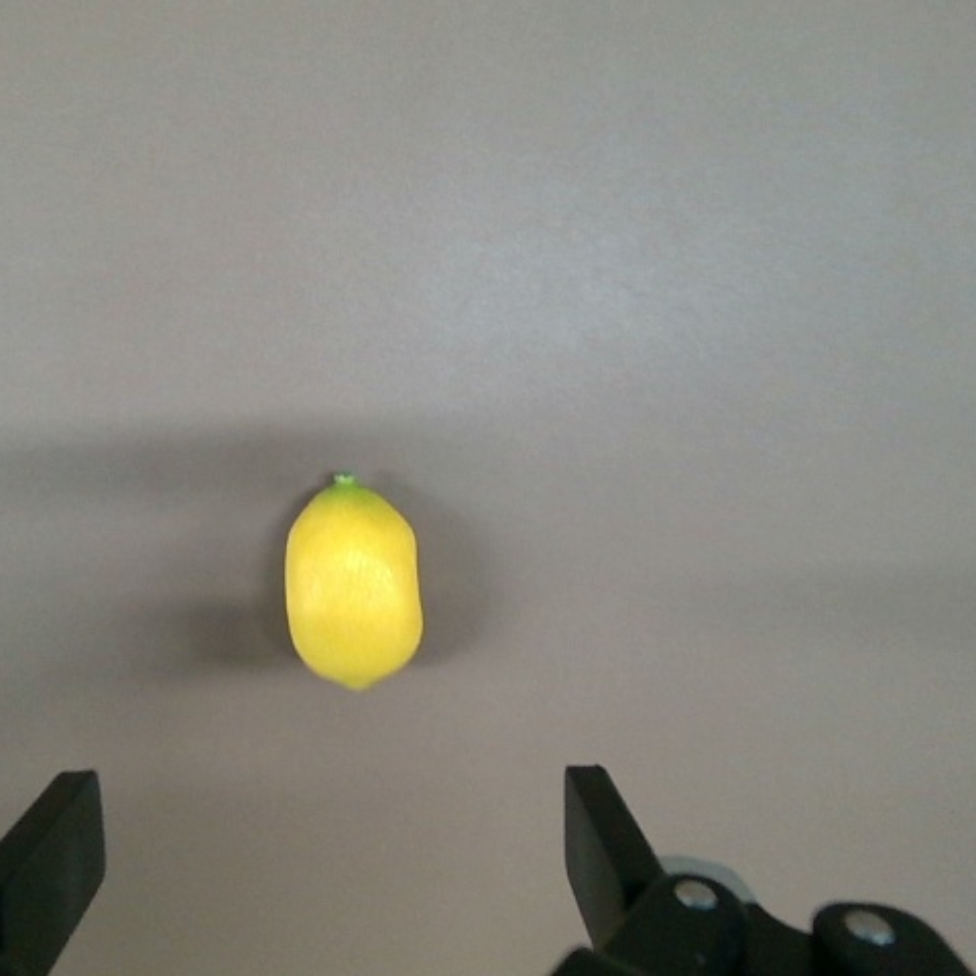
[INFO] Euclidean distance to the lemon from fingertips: 0.143 m
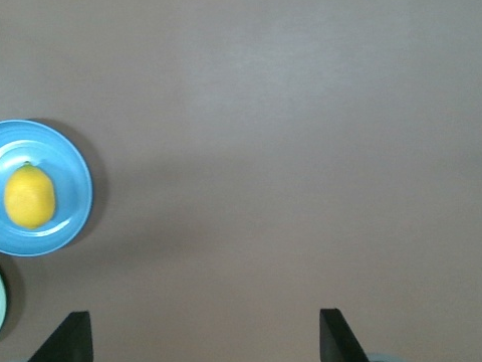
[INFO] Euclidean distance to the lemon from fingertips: 0.433 m
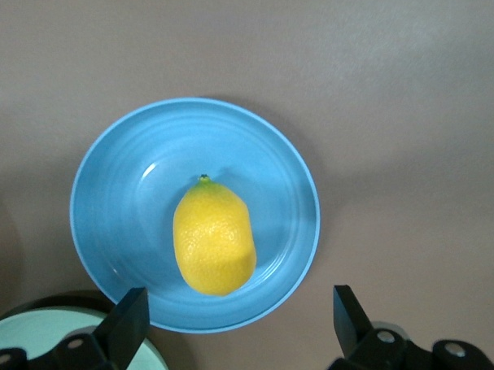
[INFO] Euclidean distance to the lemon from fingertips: 0.056 m
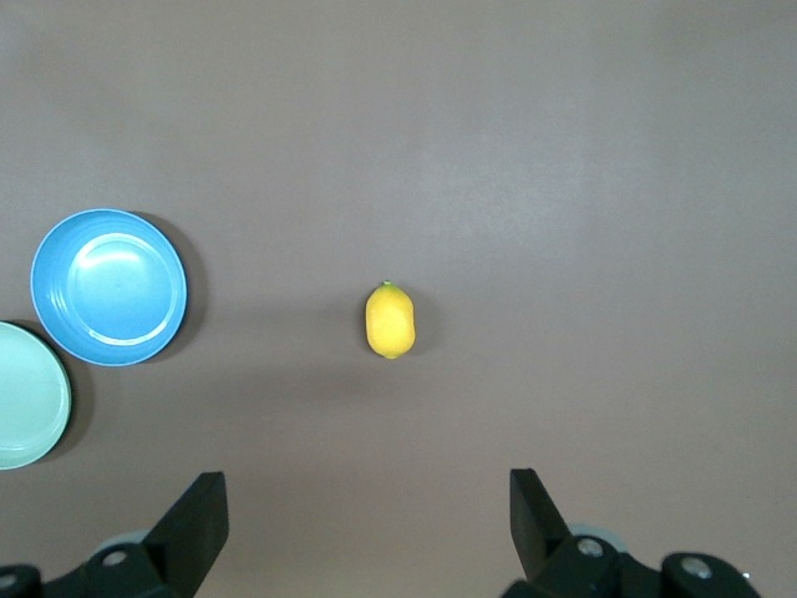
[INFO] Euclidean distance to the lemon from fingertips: 0.380 m
